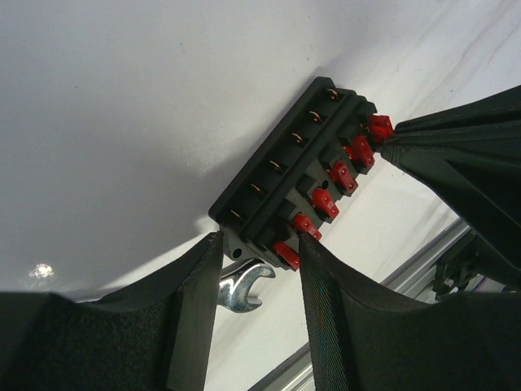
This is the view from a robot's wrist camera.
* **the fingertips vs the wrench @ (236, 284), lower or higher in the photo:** Higher
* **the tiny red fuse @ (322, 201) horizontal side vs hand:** Right
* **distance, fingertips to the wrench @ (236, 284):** 3.8 cm
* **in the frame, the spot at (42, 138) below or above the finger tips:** Above
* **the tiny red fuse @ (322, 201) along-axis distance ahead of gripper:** 0.9 cm
